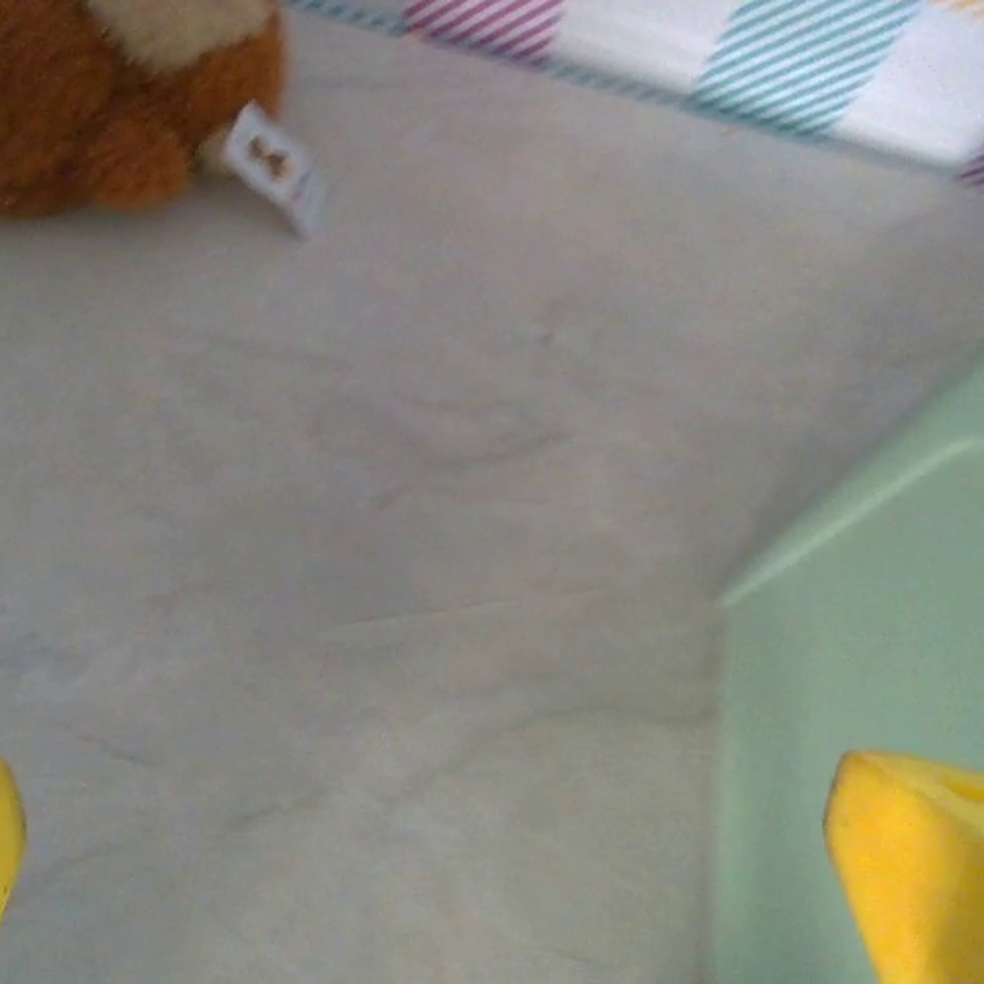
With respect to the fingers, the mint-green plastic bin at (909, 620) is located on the right.
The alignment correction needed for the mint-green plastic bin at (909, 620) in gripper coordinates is 0.12 metres right and 0.04 metres down.
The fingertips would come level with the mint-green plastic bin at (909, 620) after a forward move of 0.09 metres.
